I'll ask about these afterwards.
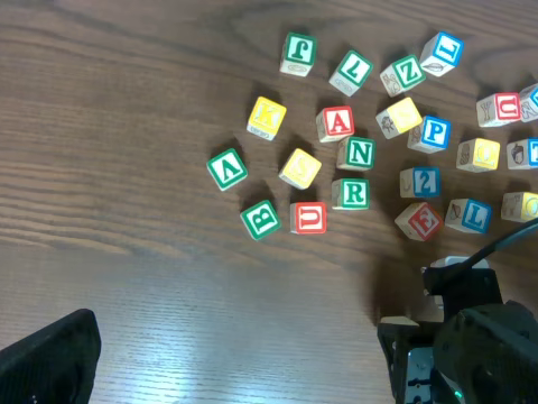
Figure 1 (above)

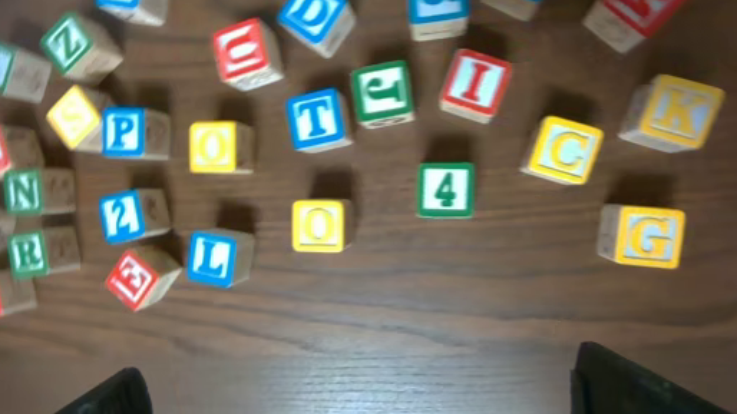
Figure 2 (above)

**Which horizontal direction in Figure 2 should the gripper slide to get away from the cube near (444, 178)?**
left

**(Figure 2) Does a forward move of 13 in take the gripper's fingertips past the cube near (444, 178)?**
yes

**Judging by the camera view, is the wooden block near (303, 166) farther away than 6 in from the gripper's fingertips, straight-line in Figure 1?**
yes

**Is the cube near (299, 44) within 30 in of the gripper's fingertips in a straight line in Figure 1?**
yes

